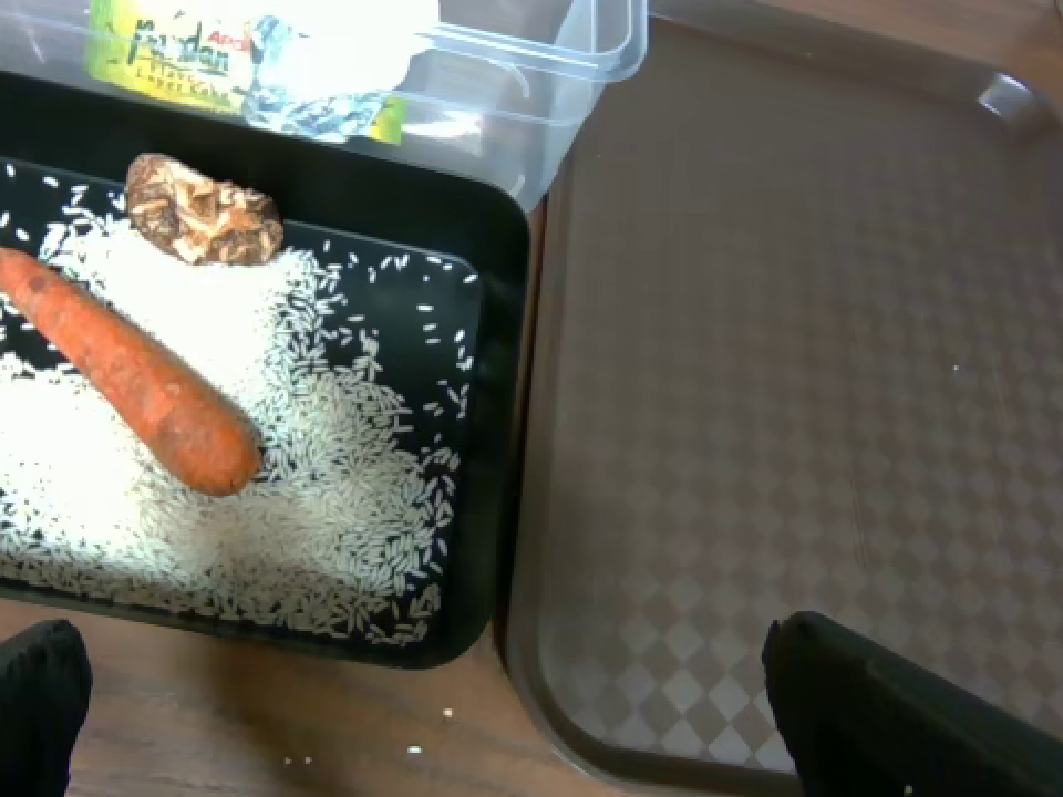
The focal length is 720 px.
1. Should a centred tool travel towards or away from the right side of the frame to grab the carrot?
away from
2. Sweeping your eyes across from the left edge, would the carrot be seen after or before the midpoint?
before
